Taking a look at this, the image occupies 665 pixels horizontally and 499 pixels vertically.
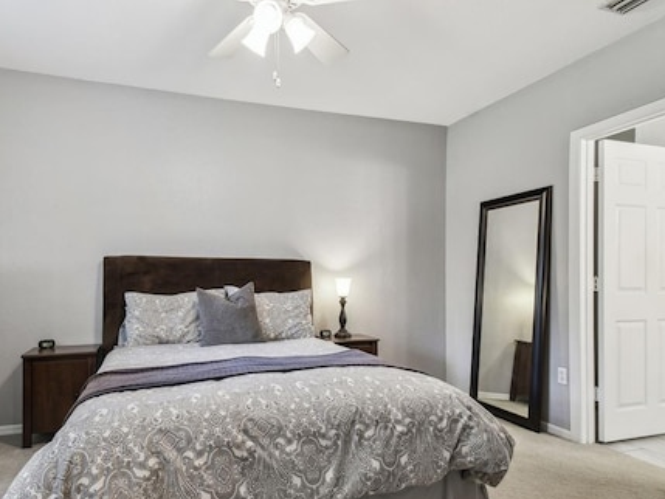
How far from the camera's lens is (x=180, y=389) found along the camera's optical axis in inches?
63.1

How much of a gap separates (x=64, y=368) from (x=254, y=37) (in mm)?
2387

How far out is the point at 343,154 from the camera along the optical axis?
4172 mm

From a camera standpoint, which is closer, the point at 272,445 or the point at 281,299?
the point at 272,445

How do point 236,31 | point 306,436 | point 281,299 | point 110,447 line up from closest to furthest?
point 110,447, point 306,436, point 236,31, point 281,299

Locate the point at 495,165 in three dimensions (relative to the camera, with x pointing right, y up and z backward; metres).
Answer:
(1.38, 0.71, -4.02)

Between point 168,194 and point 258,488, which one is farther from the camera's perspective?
point 168,194

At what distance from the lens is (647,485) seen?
254 centimetres

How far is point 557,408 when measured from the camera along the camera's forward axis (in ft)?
10.9

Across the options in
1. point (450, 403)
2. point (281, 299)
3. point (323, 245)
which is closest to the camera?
point (450, 403)

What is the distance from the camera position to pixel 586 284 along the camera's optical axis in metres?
3.22

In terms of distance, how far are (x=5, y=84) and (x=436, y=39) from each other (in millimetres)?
3028

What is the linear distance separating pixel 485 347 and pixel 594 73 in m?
2.20

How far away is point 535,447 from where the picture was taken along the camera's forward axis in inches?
120

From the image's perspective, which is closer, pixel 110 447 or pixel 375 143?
pixel 110 447

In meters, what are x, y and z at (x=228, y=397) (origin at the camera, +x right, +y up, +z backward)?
(-0.38, -0.54, -1.53)

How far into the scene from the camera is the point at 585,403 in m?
3.15

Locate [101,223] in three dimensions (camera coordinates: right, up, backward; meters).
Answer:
(-1.80, 0.20, -3.26)

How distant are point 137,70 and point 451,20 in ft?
7.03

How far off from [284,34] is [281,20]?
0.83 metres

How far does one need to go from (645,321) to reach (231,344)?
9.59 ft

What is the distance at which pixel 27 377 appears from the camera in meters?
2.63

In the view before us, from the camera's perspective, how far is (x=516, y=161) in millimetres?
3819
